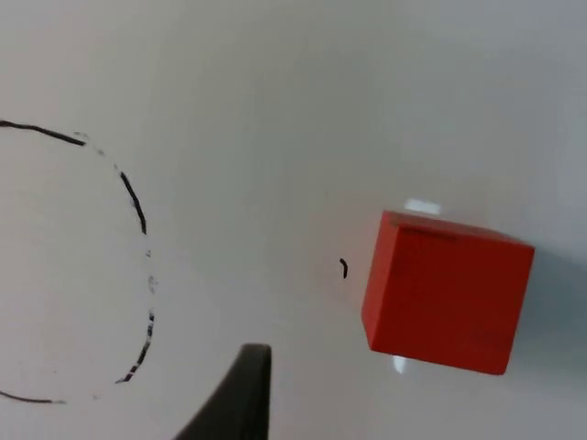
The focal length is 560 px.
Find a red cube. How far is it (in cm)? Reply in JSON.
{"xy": [447, 291], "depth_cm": 19.8}
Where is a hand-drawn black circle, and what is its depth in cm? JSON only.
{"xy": [134, 202], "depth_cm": 25.7}
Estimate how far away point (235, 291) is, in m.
0.258
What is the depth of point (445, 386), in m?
0.256
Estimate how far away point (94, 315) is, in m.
0.264
